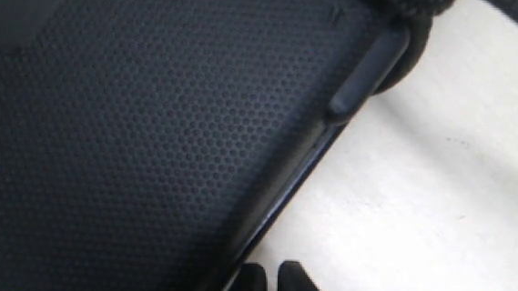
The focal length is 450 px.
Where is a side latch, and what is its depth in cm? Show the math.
Position in the image: (364, 74)
Edge pixels: (330, 125), (403, 28)
Span in pixels = √((403 - 330)² + (125 - 28)²) = 121 px
Actual span ≈ 2.9 cm
Distance from the camera = focal length · actual span / span in pixels = 450 · 2.9 / 121 = 10.8 cm
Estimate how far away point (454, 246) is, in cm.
15.3
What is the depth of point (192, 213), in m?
0.105
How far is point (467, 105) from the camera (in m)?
0.159
